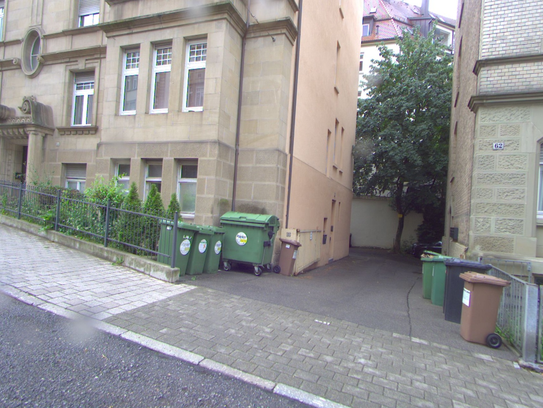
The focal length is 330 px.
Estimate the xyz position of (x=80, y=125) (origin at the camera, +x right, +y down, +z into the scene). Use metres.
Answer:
(-6.75, -2.64, 12.11)

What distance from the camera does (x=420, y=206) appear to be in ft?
82.8

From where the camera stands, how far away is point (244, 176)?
9.31 meters

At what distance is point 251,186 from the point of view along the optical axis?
9236 mm

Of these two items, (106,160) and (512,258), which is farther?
(106,160)

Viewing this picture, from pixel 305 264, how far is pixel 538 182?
20.4ft

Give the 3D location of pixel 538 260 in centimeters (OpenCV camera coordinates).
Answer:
(550, 112, 671)

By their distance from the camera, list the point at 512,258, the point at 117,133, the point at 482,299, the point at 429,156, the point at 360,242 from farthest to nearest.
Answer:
the point at 360,242 > the point at 429,156 > the point at 117,133 > the point at 512,258 > the point at 482,299

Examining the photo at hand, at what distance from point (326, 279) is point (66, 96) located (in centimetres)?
1086

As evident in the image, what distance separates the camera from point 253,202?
9.19m

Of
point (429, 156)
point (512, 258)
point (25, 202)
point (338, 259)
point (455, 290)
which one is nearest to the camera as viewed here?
point (455, 290)

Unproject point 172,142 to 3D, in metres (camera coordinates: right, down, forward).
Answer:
(-2.63, -1.57, 9.05)

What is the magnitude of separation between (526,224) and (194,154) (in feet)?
25.3

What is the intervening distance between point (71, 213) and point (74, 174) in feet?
13.8

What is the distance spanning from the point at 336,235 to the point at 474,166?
9.14 metres

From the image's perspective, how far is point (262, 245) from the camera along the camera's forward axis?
7991 millimetres

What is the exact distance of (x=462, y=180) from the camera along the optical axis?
33.1 ft

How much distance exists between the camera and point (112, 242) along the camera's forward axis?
24.9ft

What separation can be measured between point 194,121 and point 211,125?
523mm

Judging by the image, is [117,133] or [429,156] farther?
[429,156]

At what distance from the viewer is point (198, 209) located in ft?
28.3

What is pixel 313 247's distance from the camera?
11739 millimetres

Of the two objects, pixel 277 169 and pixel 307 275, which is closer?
pixel 277 169
